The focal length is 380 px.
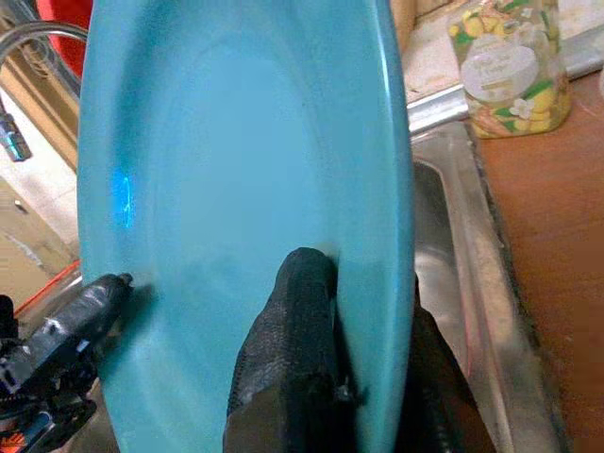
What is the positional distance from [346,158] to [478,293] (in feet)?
0.611

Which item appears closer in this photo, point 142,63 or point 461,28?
point 142,63

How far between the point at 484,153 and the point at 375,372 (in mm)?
339

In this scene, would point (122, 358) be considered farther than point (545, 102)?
No

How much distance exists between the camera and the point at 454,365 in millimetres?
64

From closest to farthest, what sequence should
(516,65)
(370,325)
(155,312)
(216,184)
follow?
(370,325) < (216,184) < (155,312) < (516,65)

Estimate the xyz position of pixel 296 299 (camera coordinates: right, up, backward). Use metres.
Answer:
(-0.001, -0.014, -0.071)

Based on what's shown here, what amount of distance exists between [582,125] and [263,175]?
12.21 inches

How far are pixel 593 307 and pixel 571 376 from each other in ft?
0.133

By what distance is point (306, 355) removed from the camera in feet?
0.197

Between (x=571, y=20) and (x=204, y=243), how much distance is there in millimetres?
441

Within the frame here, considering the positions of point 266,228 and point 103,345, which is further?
point 103,345

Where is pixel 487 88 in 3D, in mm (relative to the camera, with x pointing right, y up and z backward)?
(163, 118, -331)

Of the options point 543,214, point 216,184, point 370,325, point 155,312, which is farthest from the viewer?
point 543,214

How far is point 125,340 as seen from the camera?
0.681ft

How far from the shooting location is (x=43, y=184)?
77.2 cm

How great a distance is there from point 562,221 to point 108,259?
0.920ft

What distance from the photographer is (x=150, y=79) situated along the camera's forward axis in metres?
0.177

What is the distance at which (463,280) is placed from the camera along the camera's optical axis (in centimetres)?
23.4

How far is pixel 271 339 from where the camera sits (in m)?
0.064

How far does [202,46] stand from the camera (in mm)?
142

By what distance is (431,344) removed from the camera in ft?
0.213

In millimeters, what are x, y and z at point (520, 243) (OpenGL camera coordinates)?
(142, -13, -244)
